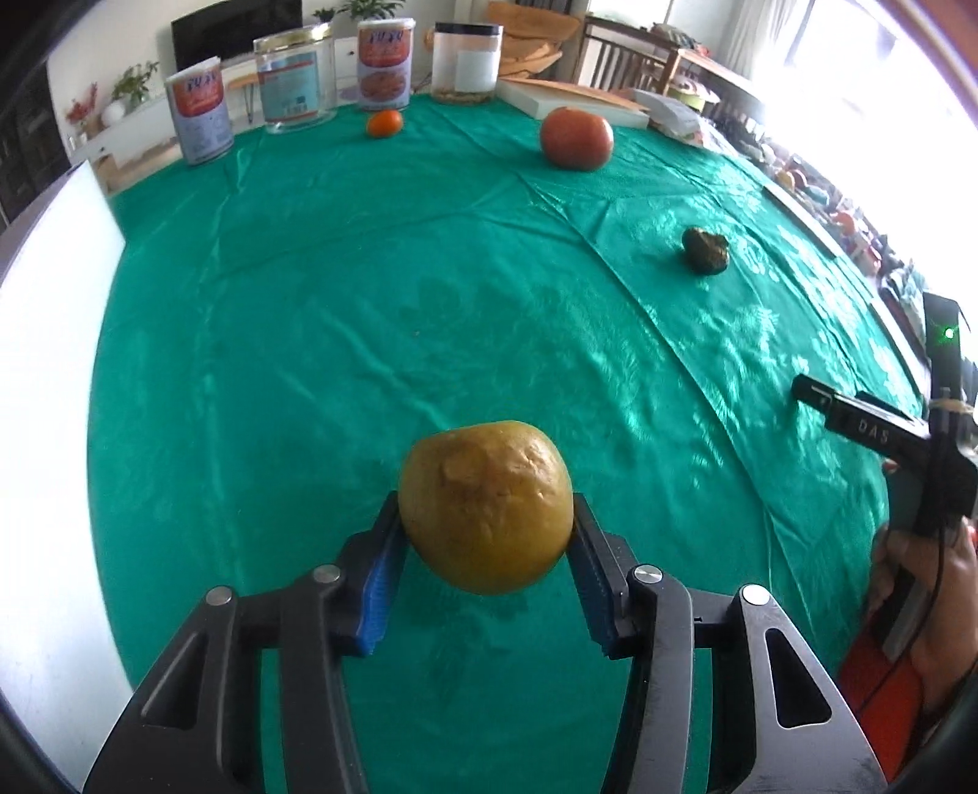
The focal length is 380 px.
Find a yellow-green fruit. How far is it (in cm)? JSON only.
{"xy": [486, 507], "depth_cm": 8.5}
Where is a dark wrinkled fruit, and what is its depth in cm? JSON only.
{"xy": [706, 249], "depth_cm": 22.4}
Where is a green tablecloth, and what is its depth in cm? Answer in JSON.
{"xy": [367, 306], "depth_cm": 18.2}
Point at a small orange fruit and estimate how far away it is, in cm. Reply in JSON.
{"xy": [384, 123], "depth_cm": 27.2}
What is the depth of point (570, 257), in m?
0.22
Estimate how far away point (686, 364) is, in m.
0.19
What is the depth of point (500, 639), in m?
0.12
